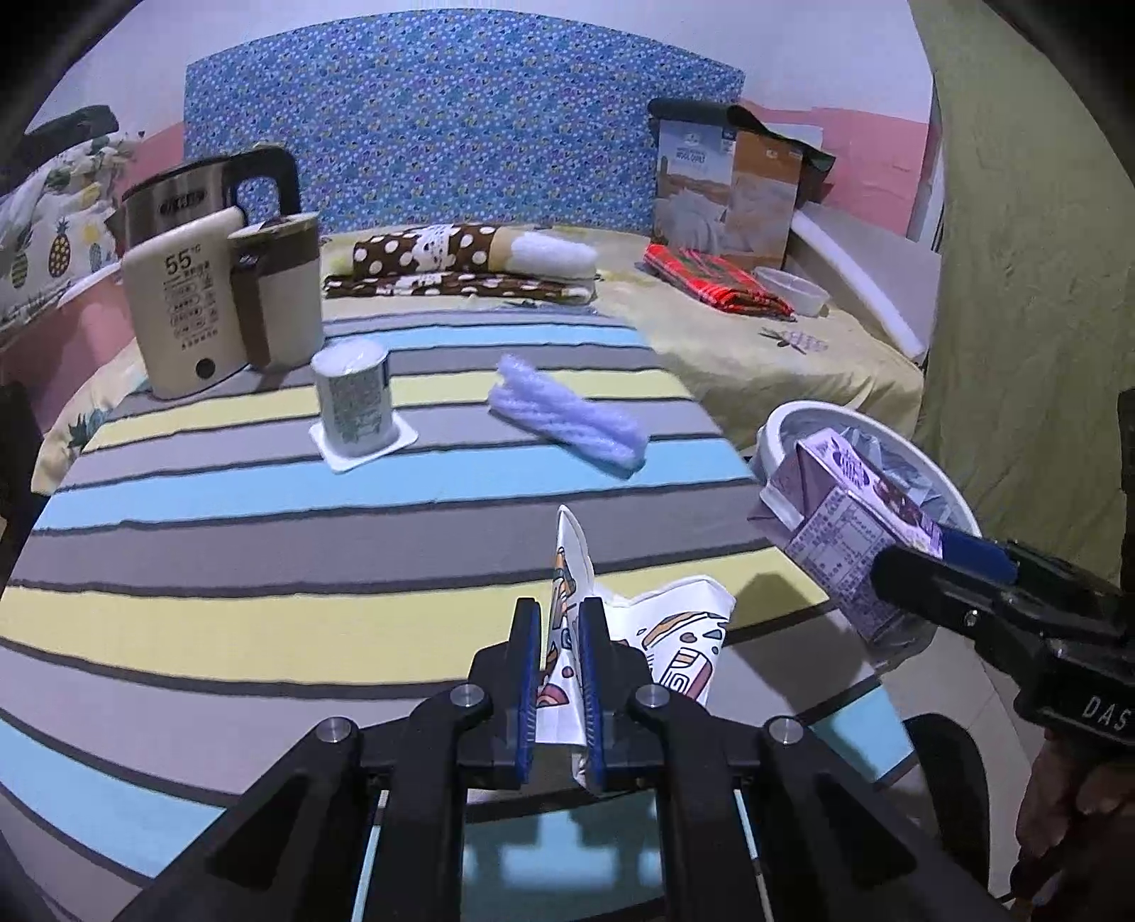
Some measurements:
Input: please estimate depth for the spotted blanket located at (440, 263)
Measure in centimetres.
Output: 67.7 centimetres
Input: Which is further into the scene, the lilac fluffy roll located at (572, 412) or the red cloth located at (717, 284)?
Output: the red cloth
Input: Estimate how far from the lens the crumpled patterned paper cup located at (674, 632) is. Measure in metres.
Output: 0.131 metres
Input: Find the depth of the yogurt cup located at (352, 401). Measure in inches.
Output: 8.8 inches
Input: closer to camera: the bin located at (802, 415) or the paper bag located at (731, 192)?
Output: the bin
